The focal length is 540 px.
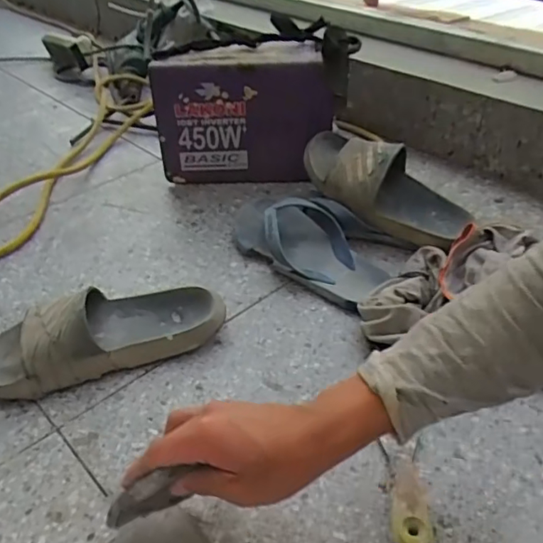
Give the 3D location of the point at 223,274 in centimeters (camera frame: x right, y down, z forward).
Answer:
(-6.3, 0.4, 71.9)

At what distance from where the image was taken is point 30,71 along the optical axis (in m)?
1.42

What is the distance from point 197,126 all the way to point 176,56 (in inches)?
4.17

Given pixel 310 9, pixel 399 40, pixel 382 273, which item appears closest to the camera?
pixel 382 273

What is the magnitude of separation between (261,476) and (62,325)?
11.39 inches

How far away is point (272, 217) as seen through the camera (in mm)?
719

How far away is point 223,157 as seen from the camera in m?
0.88

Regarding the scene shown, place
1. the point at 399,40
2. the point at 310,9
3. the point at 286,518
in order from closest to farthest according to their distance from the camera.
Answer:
the point at 286,518
the point at 399,40
the point at 310,9

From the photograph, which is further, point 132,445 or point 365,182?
point 365,182

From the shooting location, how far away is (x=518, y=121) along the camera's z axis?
32.59 inches

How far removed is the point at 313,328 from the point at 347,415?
26.2 centimetres

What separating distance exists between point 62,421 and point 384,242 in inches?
18.21

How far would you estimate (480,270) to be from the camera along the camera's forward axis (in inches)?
24.46

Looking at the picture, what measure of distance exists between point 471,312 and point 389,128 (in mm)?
683

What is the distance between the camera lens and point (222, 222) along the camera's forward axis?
32.33 inches

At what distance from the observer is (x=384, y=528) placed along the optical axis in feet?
1.46

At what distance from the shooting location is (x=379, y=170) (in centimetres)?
72.2

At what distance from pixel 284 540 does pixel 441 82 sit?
75.5cm

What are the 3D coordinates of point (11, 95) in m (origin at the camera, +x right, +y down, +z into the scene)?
(-0.616, -0.416, 1.287)

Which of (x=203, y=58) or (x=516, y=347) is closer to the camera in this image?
(x=516, y=347)

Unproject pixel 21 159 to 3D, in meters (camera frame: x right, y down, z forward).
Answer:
(-0.468, -0.209, 1.017)

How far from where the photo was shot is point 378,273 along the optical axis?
2.262ft

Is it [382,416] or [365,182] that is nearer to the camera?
[382,416]
